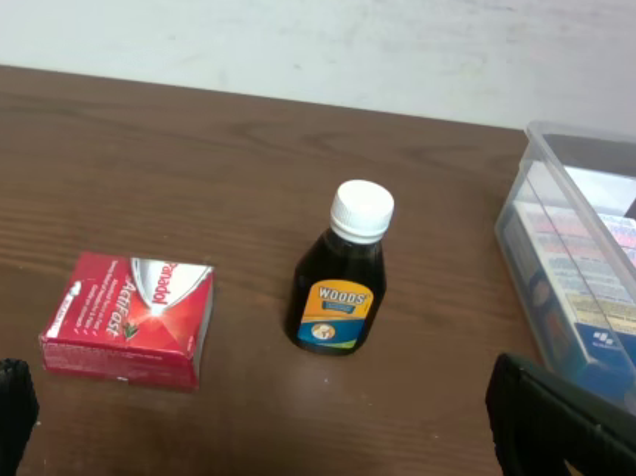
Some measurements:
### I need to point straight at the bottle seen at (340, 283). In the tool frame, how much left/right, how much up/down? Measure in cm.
The sideways and vertical offset from the gripper's axis to the bottle seen at (340, 283) is 5.0 centimeters right and 7.8 centimeters down.

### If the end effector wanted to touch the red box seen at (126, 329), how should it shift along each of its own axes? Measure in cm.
In the end effector's own frame, reaching the red box seen at (126, 329) takes a move of 6.7 centimeters left, 10.0 centimeters down and 13.5 centimeters forward.

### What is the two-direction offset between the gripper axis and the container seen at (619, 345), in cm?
Move the gripper 21.3 centimeters right and 11.7 centimeters down.

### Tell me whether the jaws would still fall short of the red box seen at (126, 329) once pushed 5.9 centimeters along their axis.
Yes.

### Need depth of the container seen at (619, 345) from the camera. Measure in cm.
I'd estimate 27.3 centimeters.

